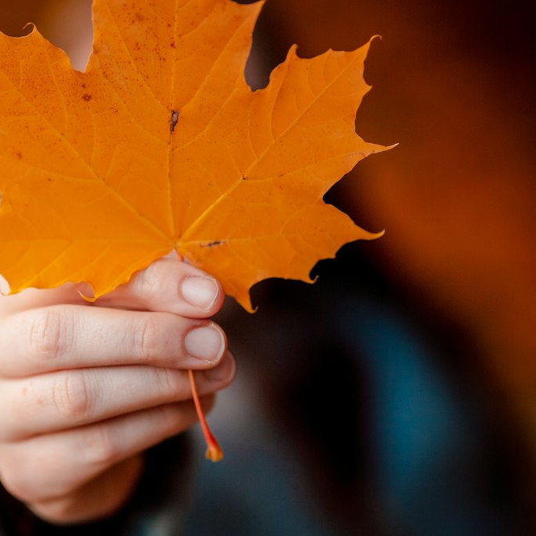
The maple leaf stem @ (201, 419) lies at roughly 0.235 m from the camera.
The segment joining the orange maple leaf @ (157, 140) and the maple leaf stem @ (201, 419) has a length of 0.081 m.
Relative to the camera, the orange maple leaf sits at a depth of 0.232 m.
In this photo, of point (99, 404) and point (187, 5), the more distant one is point (99, 404).
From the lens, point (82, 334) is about 0.251 m away.
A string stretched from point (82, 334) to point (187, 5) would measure 0.101 m.
